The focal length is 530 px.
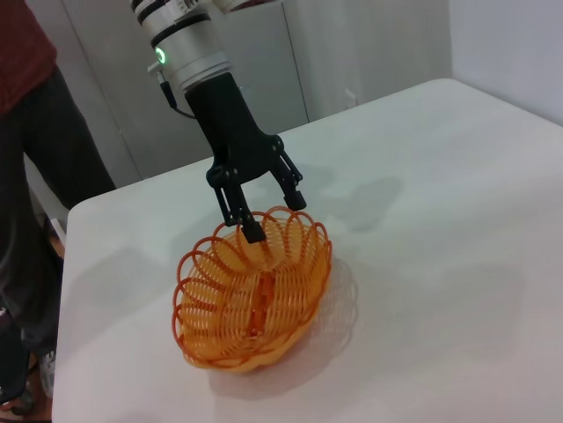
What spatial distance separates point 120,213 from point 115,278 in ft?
0.48

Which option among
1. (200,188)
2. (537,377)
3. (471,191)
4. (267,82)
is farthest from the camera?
(267,82)

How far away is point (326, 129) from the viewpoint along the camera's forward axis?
2.677 feet

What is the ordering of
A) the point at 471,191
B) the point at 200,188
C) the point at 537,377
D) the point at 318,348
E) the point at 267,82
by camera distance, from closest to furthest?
the point at 537,377 < the point at 318,348 < the point at 471,191 < the point at 200,188 < the point at 267,82

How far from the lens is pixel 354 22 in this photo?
1440mm

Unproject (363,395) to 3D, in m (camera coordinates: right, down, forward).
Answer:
(0.057, 0.136, 0.402)

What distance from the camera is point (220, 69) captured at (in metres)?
0.43

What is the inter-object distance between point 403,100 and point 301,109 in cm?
131.1

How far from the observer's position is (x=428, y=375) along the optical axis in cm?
40.6

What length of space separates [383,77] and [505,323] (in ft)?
3.49

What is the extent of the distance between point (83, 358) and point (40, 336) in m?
1.13

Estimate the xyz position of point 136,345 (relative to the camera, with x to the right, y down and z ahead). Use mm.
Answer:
(-140, 122, 497)

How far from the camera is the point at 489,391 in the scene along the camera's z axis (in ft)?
1.26

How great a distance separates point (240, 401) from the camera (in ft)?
1.37

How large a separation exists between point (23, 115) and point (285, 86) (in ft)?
3.52

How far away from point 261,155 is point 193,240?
0.674 ft

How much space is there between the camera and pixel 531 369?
39.3 centimetres

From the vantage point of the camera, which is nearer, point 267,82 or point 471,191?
point 471,191

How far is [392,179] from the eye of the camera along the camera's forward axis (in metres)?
0.65

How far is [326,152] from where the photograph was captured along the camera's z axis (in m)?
0.75

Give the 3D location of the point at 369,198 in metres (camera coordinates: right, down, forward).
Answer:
(0.096, -0.017, 0.627)

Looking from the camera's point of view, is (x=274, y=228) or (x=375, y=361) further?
(x=274, y=228)

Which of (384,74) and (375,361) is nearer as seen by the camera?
(375,361)
